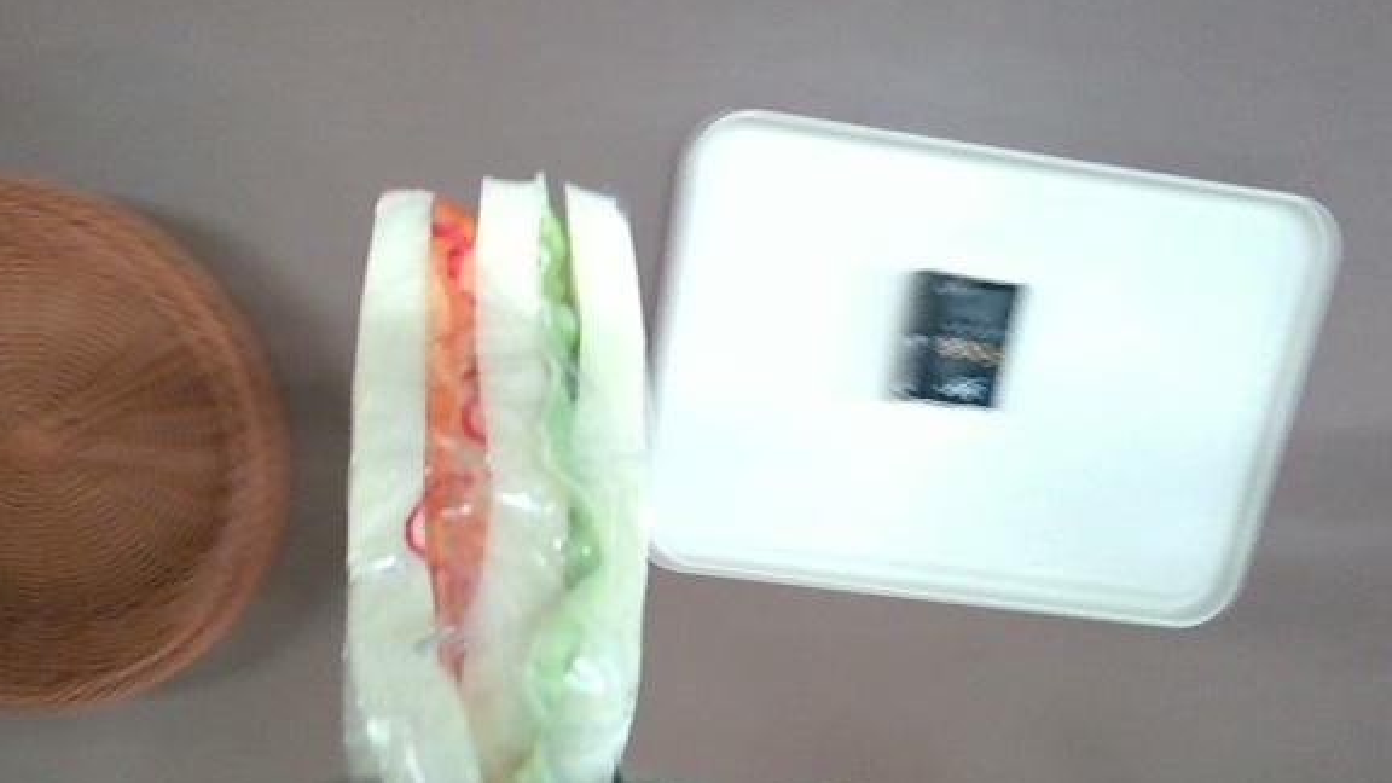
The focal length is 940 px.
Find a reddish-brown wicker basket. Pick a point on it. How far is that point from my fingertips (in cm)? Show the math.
Where the fingertips would meet: at (555, 723), depth ≈ 16.3 cm
Reddish-brown wicker basket: at (68, 436), depth ≈ 53.1 cm
Ahead = object depth − fingertip depth = 53.1 − 16.3 = 36.8 cm
Right of the fingertips ≈ -30.5 cm
Down from the fingertips ≈ -4.5 cm
Straight-line distance = √(ahead² + right² + down²) = √(36.8² + (-30.5)² + (-4.5)²) = 48.0 cm
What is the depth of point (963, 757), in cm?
60.5
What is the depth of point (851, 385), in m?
0.551
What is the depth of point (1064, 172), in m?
0.531
